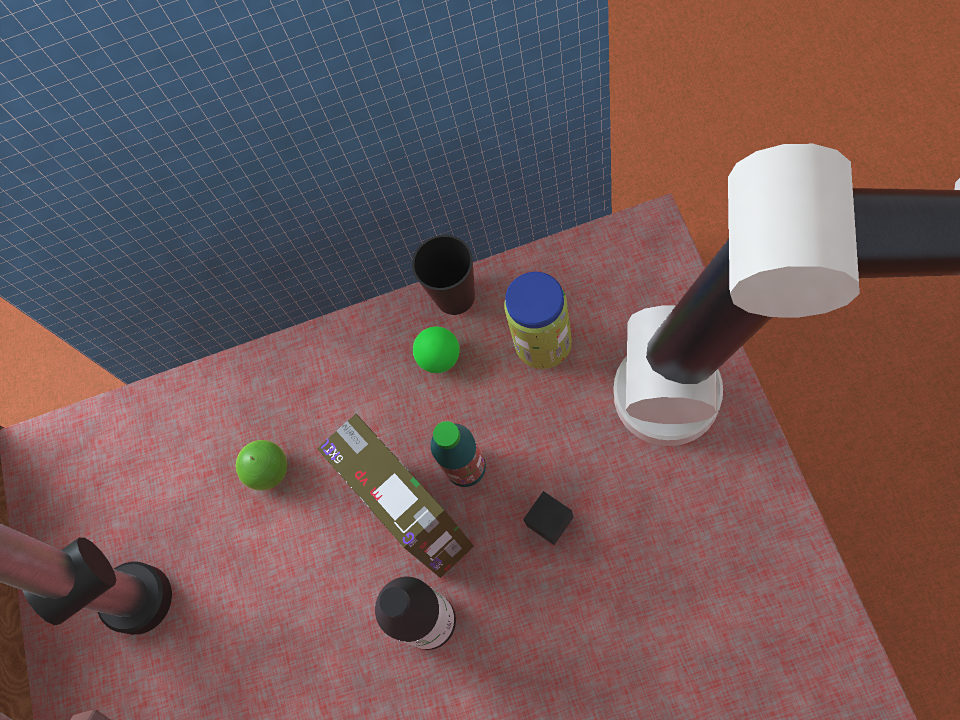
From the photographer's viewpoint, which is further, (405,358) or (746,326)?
(405,358)

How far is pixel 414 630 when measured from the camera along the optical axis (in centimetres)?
103.9

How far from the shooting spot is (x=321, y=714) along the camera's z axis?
1166 millimetres

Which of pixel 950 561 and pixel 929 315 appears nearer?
pixel 950 561

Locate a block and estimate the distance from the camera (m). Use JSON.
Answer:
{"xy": [548, 518], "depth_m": 1.170}

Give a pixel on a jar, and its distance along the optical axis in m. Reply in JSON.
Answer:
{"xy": [538, 319], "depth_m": 1.147}

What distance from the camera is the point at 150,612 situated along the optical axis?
3.948 feet

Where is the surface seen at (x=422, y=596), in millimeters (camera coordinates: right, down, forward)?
(-62, 256, 1044)

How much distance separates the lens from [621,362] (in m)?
1.24

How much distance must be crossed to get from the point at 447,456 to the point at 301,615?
0.29m

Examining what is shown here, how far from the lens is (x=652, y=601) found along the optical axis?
3.806 ft

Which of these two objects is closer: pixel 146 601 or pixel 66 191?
pixel 146 601

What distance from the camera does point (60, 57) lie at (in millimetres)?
1160

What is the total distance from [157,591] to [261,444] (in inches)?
8.75

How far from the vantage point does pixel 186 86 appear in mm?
1266

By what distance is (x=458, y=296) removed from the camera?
126.4 cm

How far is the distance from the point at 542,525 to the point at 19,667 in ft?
2.25

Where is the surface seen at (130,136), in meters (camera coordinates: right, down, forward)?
(-0.478, -0.306, 1.317)

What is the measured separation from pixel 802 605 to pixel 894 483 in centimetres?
86.9
